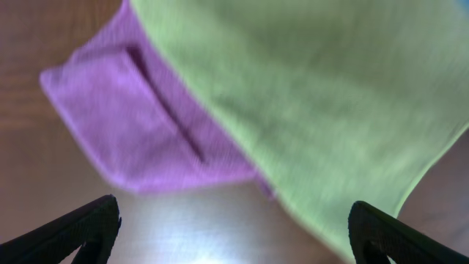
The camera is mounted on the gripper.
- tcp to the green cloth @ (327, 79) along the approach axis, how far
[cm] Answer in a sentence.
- The green cloth @ (327, 79) lies ahead of the gripper tips, along the gripper axis, by 14.4 centimetres.
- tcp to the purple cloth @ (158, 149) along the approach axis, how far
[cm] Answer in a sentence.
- The purple cloth @ (158, 149) lies ahead of the gripper tips, along the gripper axis, by 12.3 centimetres.
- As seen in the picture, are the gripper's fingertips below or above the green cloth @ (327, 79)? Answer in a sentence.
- The gripper's fingertips appear below the green cloth @ (327, 79) in the picture.
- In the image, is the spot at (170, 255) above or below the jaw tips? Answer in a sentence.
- In the image, the spot at (170, 255) is below the jaw tips.
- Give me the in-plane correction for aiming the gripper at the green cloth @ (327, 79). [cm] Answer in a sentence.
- The sideways and vertical offset from the gripper's axis to the green cloth @ (327, 79) is 8.6 centimetres right and 2.4 centimetres up.
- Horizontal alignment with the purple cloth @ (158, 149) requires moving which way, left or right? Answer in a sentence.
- With respect to the fingers, the purple cloth @ (158, 149) is located on the left.
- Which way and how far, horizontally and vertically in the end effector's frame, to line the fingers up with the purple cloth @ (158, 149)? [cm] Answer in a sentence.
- Aligning the claw with the purple cloth @ (158, 149) in the end effector's frame takes 7.0 centimetres left and 3.7 centimetres down.
